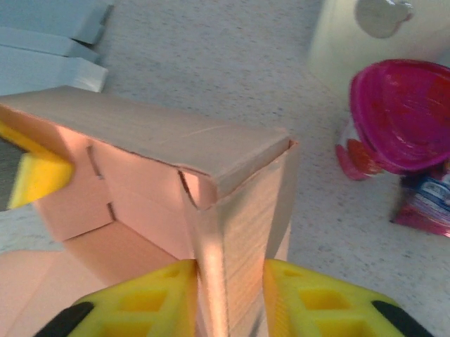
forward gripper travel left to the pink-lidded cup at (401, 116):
13.9cm
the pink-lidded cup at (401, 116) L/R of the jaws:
right
